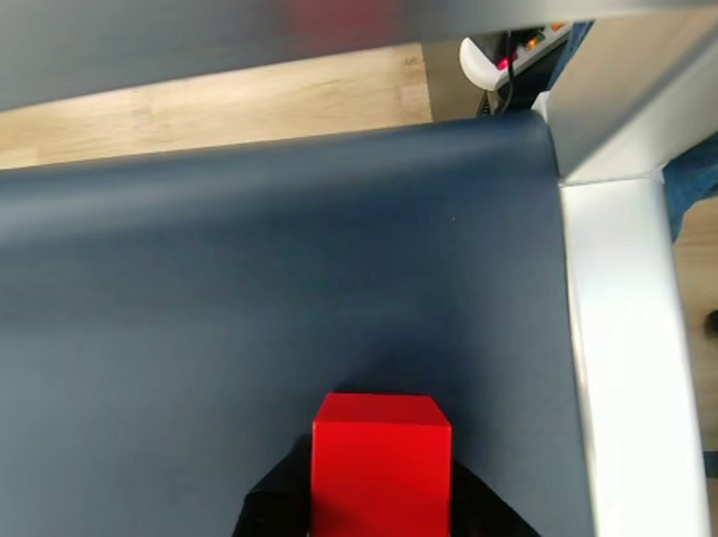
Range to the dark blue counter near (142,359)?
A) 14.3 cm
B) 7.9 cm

A) 14.3 cm

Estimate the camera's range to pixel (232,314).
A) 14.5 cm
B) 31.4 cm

A) 14.5 cm

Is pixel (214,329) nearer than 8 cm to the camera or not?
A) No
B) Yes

A) No

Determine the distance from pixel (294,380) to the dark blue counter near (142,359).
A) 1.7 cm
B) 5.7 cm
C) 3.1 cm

B) 5.7 cm

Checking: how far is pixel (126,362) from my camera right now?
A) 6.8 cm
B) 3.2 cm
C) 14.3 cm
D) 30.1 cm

C) 14.3 cm

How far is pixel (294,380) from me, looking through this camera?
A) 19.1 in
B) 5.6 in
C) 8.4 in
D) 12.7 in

B) 5.6 in

